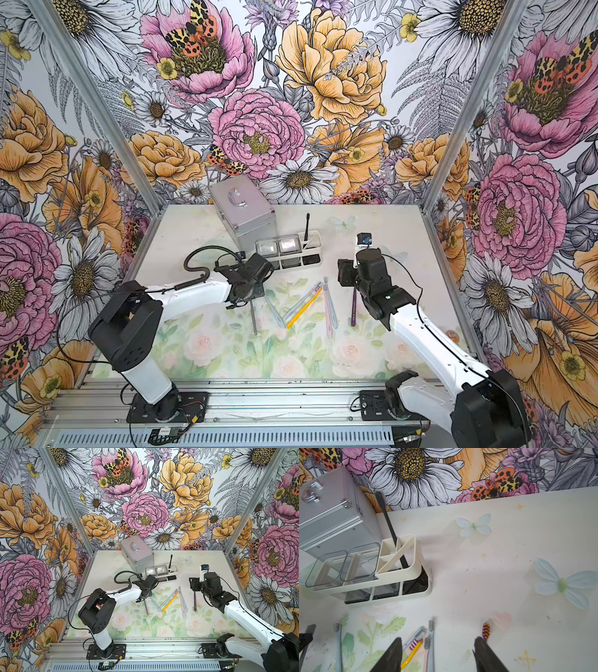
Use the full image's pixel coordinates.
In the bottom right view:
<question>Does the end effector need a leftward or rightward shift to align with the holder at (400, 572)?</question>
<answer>left</answer>
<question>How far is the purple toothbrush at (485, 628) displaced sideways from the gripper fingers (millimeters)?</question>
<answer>right by 88 millimeters</answer>
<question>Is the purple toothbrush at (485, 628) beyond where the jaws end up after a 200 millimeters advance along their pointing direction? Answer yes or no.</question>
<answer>no</answer>
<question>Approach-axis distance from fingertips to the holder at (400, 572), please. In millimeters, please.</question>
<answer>132 millimeters</answer>
